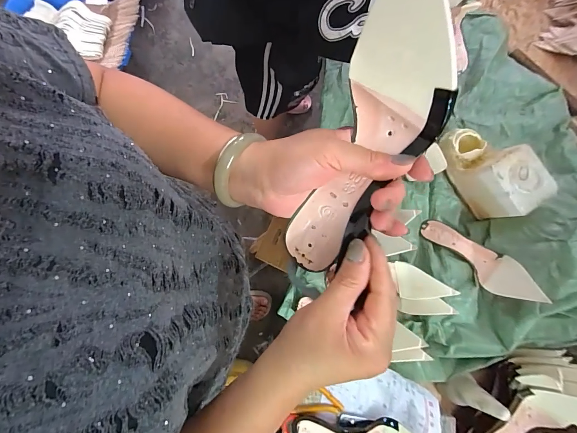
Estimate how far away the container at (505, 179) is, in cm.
65.5
